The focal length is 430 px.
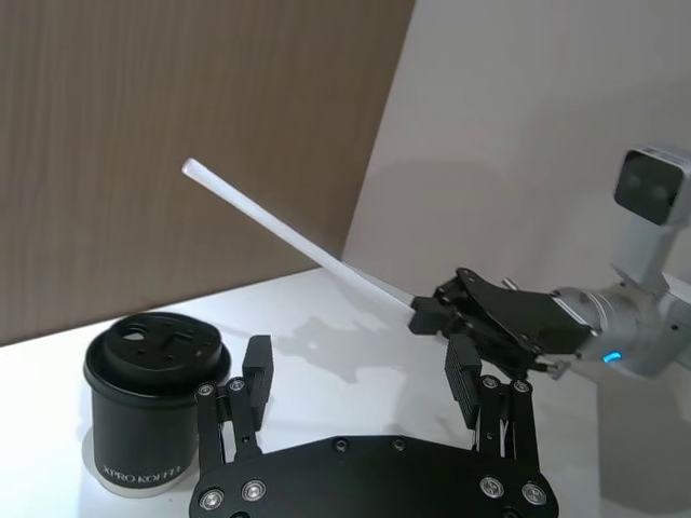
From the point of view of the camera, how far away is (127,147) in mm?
417

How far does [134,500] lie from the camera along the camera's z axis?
0.281 meters

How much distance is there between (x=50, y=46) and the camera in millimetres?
326

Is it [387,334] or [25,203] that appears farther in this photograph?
[387,334]

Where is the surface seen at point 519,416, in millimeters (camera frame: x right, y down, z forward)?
(58, 52, 141)

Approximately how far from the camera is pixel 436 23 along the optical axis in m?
0.714

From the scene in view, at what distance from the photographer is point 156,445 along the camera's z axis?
27.3cm

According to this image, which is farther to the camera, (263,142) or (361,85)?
(361,85)

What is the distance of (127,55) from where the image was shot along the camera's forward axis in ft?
1.242

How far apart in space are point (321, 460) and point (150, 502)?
236mm

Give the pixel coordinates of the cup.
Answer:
[151, 400]

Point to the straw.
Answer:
(289,233)

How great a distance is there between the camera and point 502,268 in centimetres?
74.6

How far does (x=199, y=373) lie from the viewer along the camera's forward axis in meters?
0.271

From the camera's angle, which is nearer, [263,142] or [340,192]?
[263,142]

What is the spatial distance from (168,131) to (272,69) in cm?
17.1

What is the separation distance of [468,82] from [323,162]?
276mm

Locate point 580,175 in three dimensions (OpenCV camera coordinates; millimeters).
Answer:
(362, -132, 648)

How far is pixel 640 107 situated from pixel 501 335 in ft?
1.609
